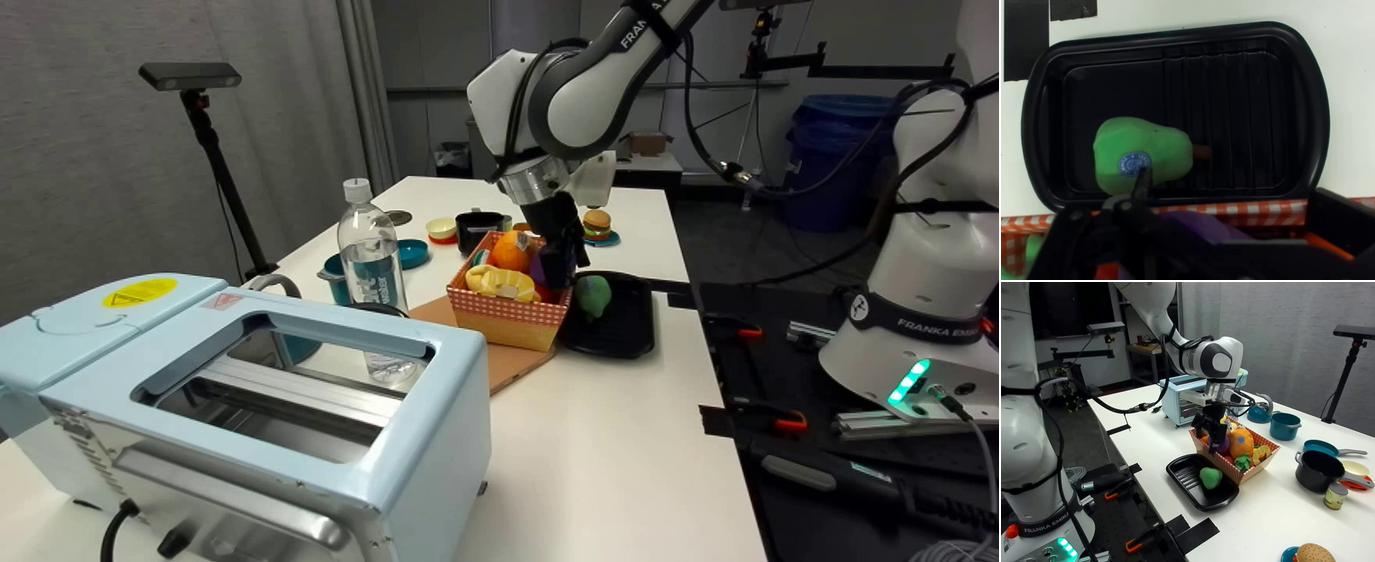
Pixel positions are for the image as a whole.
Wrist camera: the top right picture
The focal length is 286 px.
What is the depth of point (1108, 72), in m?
0.28
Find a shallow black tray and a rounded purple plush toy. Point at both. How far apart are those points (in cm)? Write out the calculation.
Shallow black tray: pixel (1110, 89), depth ≈ 27.5 cm
Rounded purple plush toy: pixel (1207, 225), depth ≈ 14.7 cm
Difference across the image ≈ 12.2 cm
Depth difference = 27.5 - 14.7 = 12.8 cm
Distance = √(difference across the image² + depth difference²) = √(12.2² + 12.8²) = 17.7 cm
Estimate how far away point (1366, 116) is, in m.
0.24
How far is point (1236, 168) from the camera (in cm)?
25.2
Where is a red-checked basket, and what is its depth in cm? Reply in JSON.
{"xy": [1270, 209], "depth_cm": 14.5}
